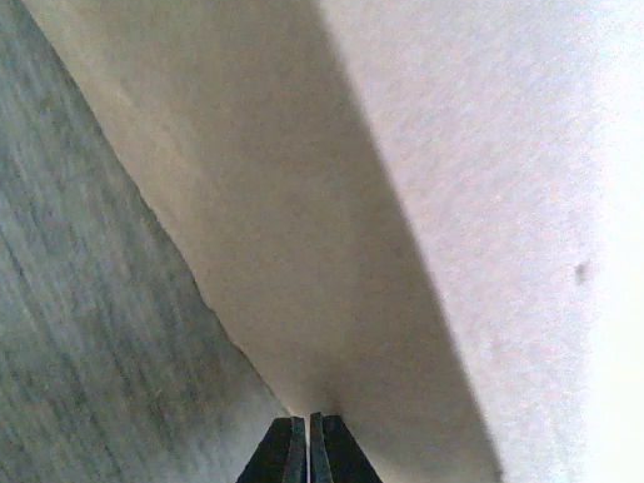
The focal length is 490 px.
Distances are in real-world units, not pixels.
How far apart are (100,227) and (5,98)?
0.02 metres

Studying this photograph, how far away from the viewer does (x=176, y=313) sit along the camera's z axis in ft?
0.30

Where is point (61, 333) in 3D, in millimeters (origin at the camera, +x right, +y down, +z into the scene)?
(-44, 15, 80)

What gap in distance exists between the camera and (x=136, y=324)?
3.45 inches

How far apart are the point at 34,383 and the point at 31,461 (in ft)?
0.04

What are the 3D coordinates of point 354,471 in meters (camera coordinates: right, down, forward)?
(0.005, 0.032, 0.067)

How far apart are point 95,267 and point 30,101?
1.10 inches

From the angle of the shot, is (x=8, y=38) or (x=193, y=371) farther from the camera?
(x=193, y=371)

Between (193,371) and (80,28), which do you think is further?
(193,371)

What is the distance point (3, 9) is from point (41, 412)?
0.207ft

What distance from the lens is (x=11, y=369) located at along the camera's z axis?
0.07 meters

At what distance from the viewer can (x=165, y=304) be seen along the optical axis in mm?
91

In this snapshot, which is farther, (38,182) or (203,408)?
(203,408)

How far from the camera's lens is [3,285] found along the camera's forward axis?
0.242 feet

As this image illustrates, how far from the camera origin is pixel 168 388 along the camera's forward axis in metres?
0.09

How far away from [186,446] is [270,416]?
0.067ft

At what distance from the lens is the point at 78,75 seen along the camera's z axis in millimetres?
78

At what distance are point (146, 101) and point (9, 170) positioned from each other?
0.02 metres

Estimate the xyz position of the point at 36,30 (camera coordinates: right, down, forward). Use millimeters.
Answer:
(-44, -33, 75)

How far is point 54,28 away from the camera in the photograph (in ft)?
0.25

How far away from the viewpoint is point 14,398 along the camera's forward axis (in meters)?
0.07
